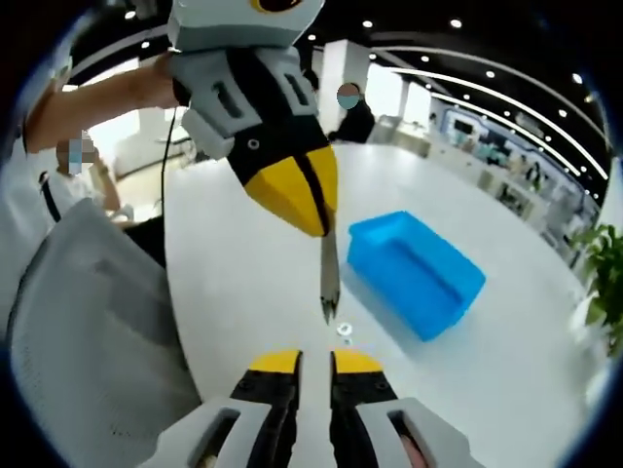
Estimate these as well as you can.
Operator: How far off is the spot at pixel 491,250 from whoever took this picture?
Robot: It's roughly 34.6 centimetres from the lens.
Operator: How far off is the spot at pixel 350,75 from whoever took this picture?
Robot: It's roughly 247.2 centimetres from the lens.
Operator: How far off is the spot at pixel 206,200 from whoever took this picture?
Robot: It's roughly 38.8 centimetres from the lens.
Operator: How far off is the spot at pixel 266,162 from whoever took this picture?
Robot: It's roughly 9.0 centimetres from the lens.
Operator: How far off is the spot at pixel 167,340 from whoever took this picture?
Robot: It's roughly 17.3 centimetres from the lens.
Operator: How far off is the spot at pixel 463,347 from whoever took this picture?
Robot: It's roughly 18.3 centimetres from the lens.
